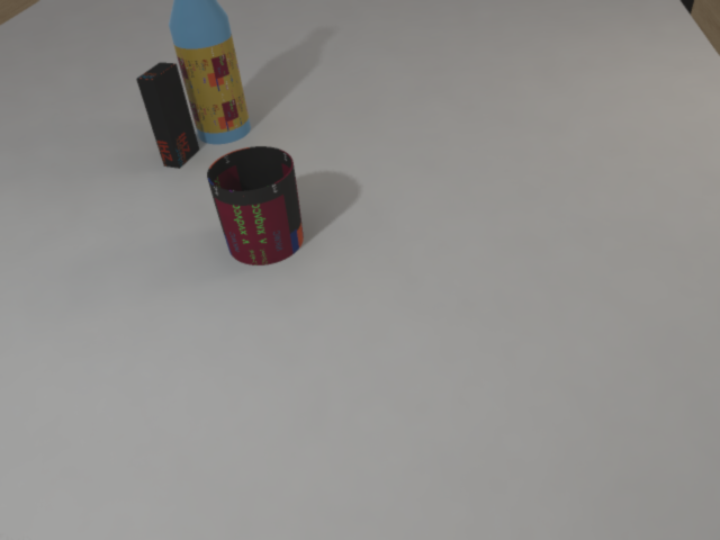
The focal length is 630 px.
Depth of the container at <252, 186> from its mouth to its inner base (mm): 77 mm
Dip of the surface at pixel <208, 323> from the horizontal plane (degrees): 0 deg
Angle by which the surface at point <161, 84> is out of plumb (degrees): 1 deg
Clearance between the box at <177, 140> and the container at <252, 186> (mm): 149 mm
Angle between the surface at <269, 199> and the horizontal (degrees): 89 deg
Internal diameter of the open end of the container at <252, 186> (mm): 73 mm
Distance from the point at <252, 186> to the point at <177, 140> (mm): 159 mm
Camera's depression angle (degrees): 40 deg
